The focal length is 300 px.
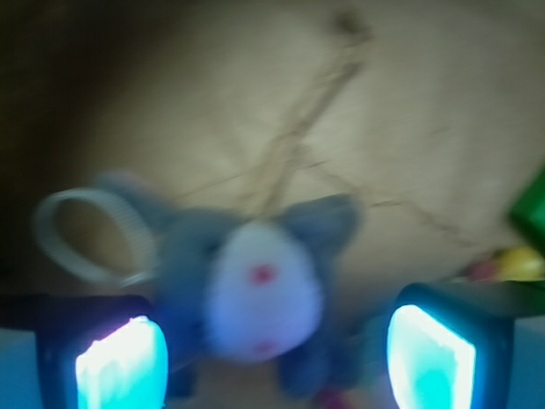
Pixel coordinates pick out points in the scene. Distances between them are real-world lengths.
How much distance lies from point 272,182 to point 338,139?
0.027 m

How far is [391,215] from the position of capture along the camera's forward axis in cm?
10.5

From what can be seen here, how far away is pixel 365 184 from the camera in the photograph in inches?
4.11

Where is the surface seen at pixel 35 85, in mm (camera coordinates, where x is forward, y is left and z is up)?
(104, 90, 45)

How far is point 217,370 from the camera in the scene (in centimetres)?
10.8

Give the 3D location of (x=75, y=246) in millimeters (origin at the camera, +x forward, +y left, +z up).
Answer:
(108, 74, -16)

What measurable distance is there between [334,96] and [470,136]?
4.9cm

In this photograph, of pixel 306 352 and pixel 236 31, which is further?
pixel 236 31

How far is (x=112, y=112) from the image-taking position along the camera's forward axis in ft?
0.342

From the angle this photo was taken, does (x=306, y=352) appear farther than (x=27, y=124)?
No

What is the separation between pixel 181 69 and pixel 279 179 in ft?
0.169

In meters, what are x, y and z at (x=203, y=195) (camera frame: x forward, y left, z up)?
(0.105, 0.024, 0.003)

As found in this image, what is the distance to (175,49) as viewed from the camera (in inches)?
4.01

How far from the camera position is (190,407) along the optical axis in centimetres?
10.9

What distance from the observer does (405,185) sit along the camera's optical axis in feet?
0.342

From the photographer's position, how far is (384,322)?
0.107 meters

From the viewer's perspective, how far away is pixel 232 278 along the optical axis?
6.3 centimetres

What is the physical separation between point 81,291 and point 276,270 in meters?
0.089

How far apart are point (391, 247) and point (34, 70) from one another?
14.9cm

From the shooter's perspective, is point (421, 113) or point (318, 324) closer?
point (318, 324)

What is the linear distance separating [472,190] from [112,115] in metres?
0.130
